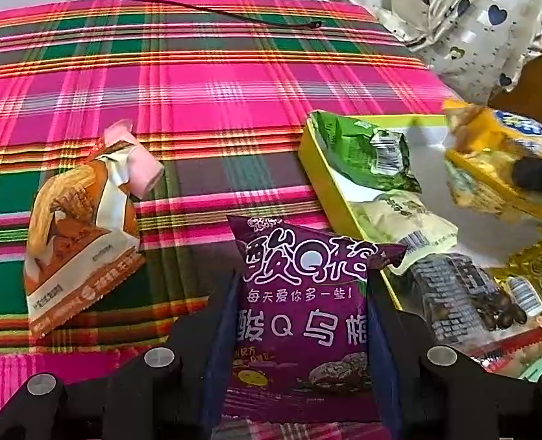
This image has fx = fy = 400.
Identify whichever of the point at <516, 121> and the point at <494, 337> lies farther from the camera. Answer: point at <516, 121>
camera to the point at <318, 291> distance pls
In inches, please. Digits only. Answer: 4.3
Work out how far the point at <255, 39> is from the camera's viewpoint. In inches, please. Digits only. Answer: 16.9
farther from camera: the point at <165, 9> or the point at <150, 207>? Answer: point at <165, 9>
Estimate the distance between the camera and the point at <160, 7>. In inches, please. Digits only. Answer: 18.1
